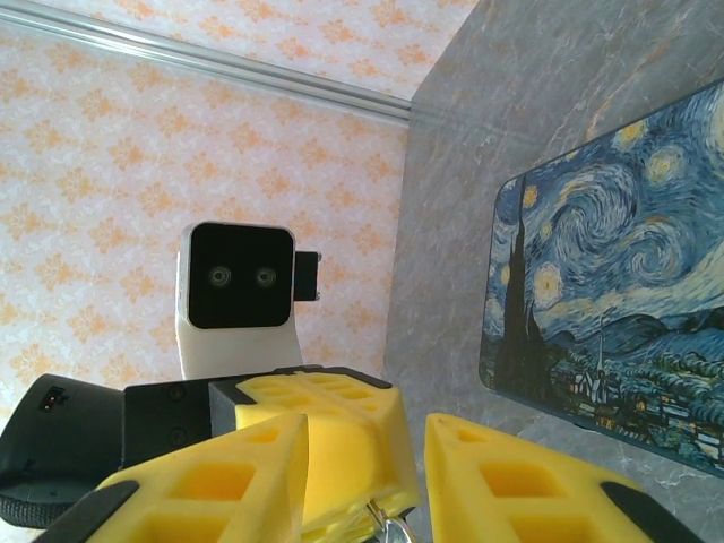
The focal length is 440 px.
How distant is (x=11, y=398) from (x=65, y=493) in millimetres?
610

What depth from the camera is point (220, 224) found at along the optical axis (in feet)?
0.551

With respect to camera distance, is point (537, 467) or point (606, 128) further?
point (606, 128)

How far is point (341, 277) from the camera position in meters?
0.799

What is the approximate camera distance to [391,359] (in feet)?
2.189

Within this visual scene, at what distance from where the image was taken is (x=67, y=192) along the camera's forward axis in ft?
2.317

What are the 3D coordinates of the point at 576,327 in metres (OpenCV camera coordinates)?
(0.094, 0.027, 0.196)

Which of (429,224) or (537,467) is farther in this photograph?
(429,224)

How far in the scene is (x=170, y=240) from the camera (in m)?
0.736

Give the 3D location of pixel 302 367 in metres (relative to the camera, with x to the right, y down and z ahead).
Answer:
(-0.024, 0.038, 0.168)

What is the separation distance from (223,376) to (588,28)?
1.186ft

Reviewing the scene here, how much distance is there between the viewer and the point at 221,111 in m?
0.783

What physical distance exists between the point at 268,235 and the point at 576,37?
0.321 meters

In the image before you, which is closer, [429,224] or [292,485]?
[292,485]

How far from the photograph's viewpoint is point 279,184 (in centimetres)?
79.3

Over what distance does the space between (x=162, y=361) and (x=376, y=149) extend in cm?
53.0

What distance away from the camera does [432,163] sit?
2.073 ft

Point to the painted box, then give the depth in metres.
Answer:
[611, 318], 0.178 metres
